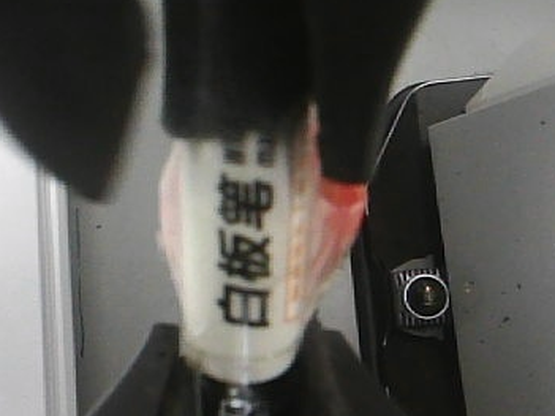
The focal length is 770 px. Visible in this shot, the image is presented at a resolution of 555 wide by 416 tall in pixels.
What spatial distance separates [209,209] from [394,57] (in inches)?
1.22

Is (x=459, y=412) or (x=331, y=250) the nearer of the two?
(x=331, y=250)

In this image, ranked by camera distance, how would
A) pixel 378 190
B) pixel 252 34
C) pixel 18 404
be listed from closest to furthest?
pixel 252 34
pixel 18 404
pixel 378 190

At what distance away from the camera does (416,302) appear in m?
0.88

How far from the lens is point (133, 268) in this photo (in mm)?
1053

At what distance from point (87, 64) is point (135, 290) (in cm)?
99.4

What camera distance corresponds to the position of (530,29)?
1.15m

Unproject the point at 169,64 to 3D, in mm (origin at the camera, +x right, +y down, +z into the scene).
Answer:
(-12, -16, 83)

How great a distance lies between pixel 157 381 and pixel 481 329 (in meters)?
0.73

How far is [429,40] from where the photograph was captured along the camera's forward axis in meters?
1.15

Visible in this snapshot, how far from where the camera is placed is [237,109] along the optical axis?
83 mm

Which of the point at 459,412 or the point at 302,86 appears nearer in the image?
the point at 302,86

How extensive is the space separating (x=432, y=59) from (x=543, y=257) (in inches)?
21.36

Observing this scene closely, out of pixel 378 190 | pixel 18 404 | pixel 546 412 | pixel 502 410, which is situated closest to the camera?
pixel 18 404

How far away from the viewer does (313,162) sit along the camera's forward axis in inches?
3.69

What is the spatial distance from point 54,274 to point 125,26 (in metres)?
0.32

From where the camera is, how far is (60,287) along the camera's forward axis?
0.38m

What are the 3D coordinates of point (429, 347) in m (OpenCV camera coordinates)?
(0.171, 0.158, 0.886)

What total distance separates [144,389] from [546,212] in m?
0.61

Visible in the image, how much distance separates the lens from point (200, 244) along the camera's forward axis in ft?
0.31

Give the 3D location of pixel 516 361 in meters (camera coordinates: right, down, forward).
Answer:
(0.218, 0.140, 0.721)

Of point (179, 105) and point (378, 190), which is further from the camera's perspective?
point (378, 190)

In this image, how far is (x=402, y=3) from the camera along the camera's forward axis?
0.06 metres
